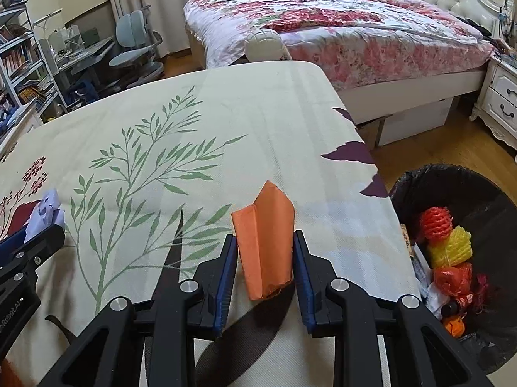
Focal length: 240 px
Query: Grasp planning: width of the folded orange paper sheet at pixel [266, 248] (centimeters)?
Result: Best guess: 2.8 cm.
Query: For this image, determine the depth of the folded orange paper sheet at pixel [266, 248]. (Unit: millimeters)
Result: Close to 106 mm.
